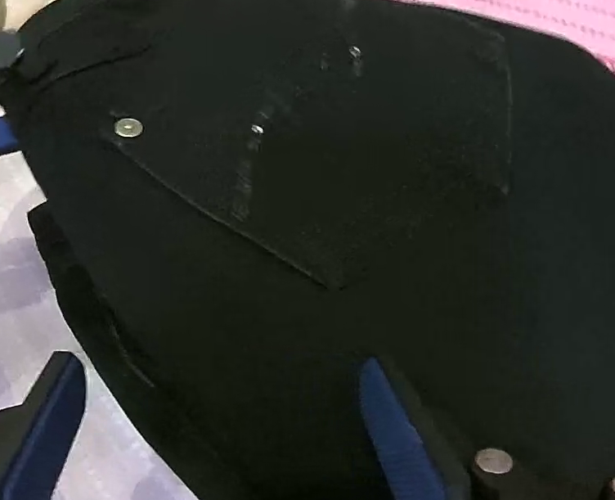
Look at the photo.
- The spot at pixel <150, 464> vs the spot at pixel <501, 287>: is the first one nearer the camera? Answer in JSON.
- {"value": false}
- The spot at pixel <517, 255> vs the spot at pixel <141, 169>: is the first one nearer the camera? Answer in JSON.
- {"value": true}
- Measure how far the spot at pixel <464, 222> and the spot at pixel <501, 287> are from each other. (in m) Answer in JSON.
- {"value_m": 0.023}
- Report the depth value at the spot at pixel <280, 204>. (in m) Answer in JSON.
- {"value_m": 0.161}
